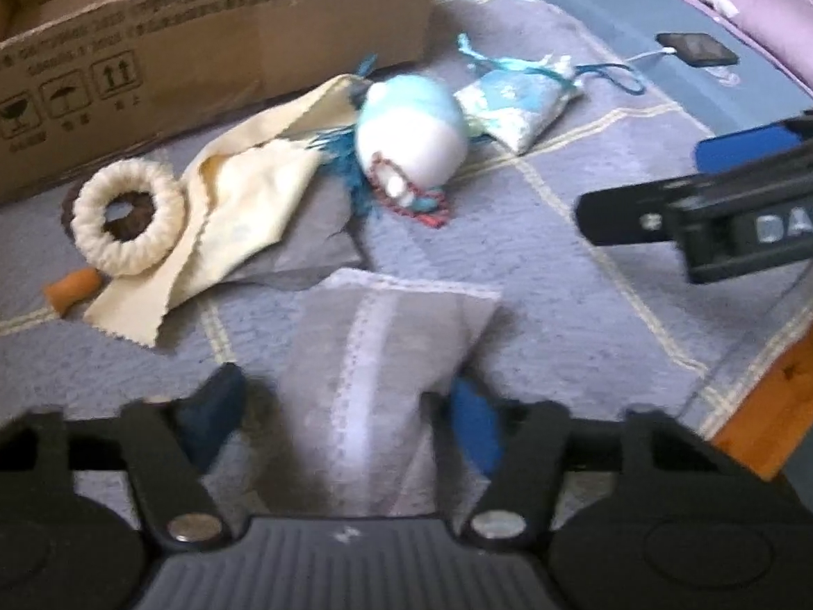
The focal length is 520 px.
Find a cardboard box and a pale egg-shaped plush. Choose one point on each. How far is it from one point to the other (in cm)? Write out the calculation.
Cardboard box: at (57, 69), depth ≈ 18.2 cm
Pale egg-shaped plush: at (412, 119), depth ≈ 18.8 cm
Gap in the image plane ≈ 14.7 cm
Depth gap = 18.8 − 18.2 = 0.6 cm
Distance = √(gap in the image plane² + depth gap²) = √(14.7² + 0.6²) = 14.7 cm
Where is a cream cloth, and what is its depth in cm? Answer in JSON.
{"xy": [246, 185], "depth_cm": 18.7}
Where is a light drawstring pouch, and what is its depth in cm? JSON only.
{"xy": [520, 97], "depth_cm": 23.8}
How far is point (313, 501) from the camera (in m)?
0.13
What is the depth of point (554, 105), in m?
0.24
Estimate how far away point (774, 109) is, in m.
0.51
